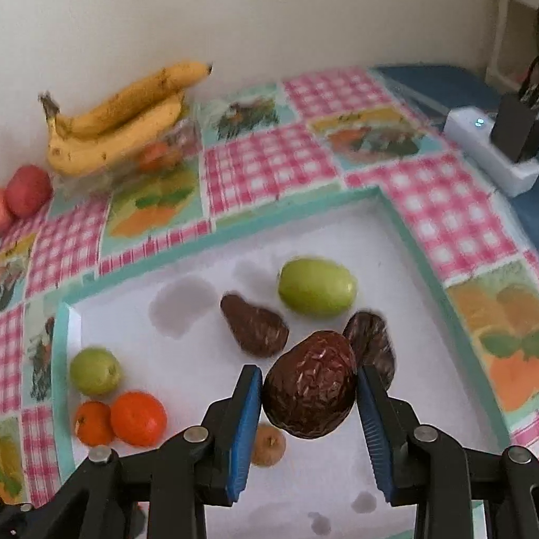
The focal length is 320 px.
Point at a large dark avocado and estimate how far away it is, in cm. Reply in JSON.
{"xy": [308, 391], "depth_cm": 11.2}
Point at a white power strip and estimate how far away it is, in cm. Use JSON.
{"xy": [469, 126], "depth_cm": 28.1}
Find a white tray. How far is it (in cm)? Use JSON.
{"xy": [320, 488], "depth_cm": 17.1}
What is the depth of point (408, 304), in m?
0.22
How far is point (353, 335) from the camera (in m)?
0.19
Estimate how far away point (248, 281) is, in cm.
24.3
